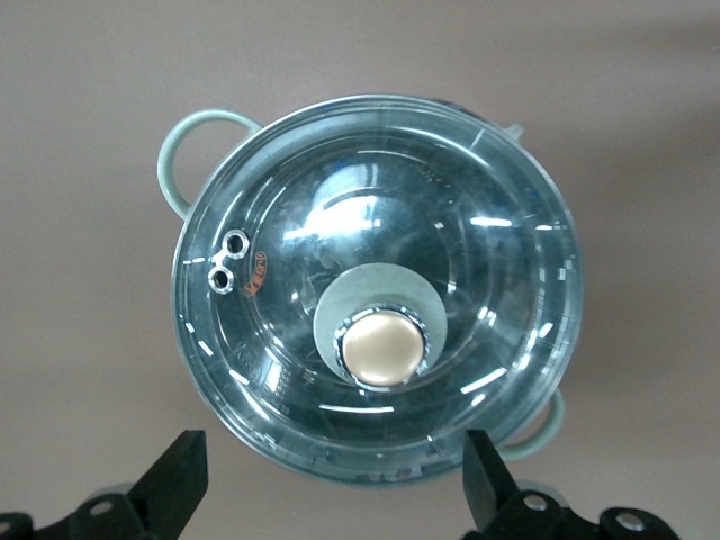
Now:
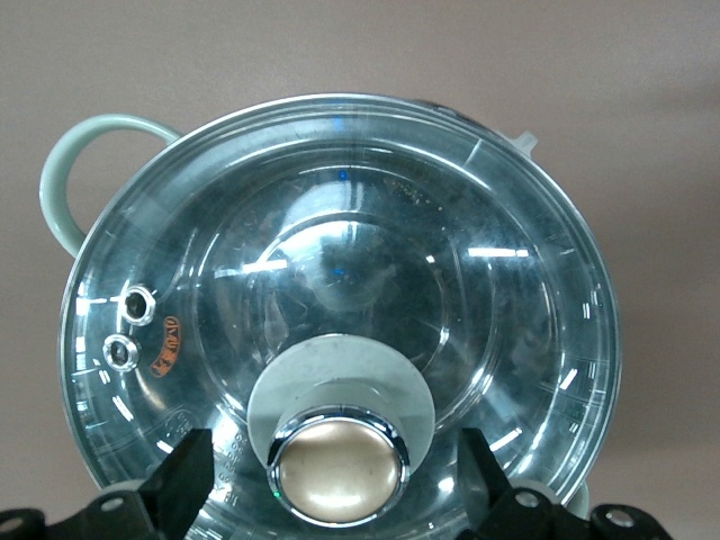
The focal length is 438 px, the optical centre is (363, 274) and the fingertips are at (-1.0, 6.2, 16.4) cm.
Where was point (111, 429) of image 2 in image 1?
[213, 345]
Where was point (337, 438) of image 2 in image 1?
[382, 326]
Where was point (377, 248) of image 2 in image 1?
[399, 216]
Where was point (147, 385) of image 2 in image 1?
[240, 304]
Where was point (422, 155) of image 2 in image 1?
[437, 140]
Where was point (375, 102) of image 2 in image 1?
[402, 100]
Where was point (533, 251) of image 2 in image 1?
[520, 216]
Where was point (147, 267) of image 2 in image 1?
[239, 218]
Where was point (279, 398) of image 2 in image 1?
[338, 307]
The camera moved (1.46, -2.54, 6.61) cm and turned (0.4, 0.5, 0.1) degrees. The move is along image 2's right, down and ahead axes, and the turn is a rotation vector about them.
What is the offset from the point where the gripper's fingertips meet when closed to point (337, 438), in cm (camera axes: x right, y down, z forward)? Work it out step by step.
Match in image 1: (382, 326)
Lens distortion: small
With the camera's turn undone = (382, 326) rotated by (-0.4, -0.5, -0.1) degrees = (378, 329)
Shift in y = 329 - 438 = -109 px
Pixels from centre = 329 - 274 = 55 px
Depth = (focal length × move down - pixels from centre × move ahead) / shift = (438 × (-2.54) - 55 × 6.61) / (-109) = (-1112.52 - 363.55) / (-109) = -1476.07 / (-109) = 13.5 cm
Right of the camera = (x - centre x) × depth / focal length = (337 - 363) × 13.5 / 438 = -0.8 cm
Down from the camera = (y - centre y) × depth / focal length = (438 - 274) × 13.5 / 438 = 5.1 cm
From the fingertips = (right, down, depth) - fingertips = (-0.8, 5.1, 13.5) - (-1.0, 6.2, 16.4) = (0.2, -1.1, -2.9) cm
Is that point where the fingertips would close? maybe
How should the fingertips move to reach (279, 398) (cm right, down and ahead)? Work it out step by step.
Match in image 1: (338, 307)
Lens distortion: small
With the camera's turn undone = (338, 307) rotated by (-0.4, -0.5, -0.1) degrees = (334, 310)
Shift in y = 310 - 398 = -88 px
Pixels from centre = 310 - 274 = 36 px
Depth = (focal length × move down - pixels from centre × move ahead) / shift = (438 × (-2.54) - 36 × 6.61) / (-88) = (-1112.52 - 237.96) / (-88) = -1350.48 / (-88) = 15.3 cm
Right of the camera = (x - centre x) × depth / focal length = (279 - 363) × 15.3 / 438 = -2.9 cm
Down from the camera = (y - centre y) × depth / focal length = (398 - 274) × 15.3 / 438 = 4.3 cm
From the fingertips = (right, down, depth) - fingertips = (-2.9, 4.3, 15.3) - (-1.0, 6.2, 16.4) = (-1.9, -1.9, -1.1) cm
Is that point where the fingertips would close? no
